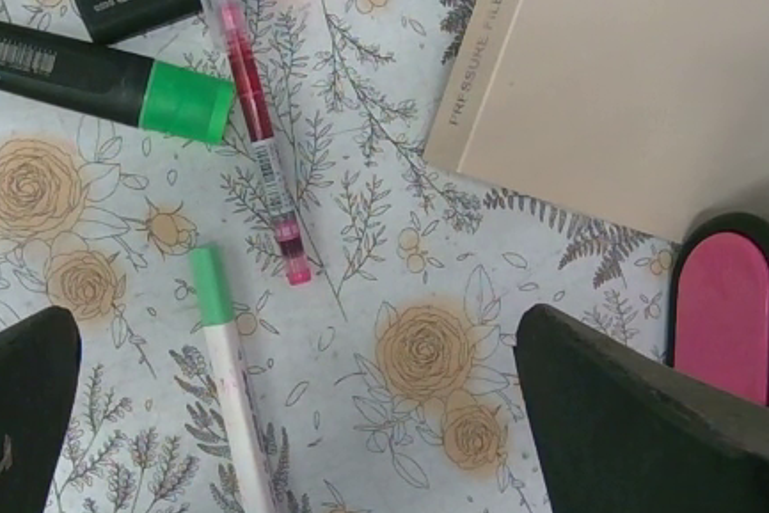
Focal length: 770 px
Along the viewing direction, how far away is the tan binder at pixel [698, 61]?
Around 32.5 centimeters.
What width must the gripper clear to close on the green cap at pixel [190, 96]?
Around 3.1 centimeters.
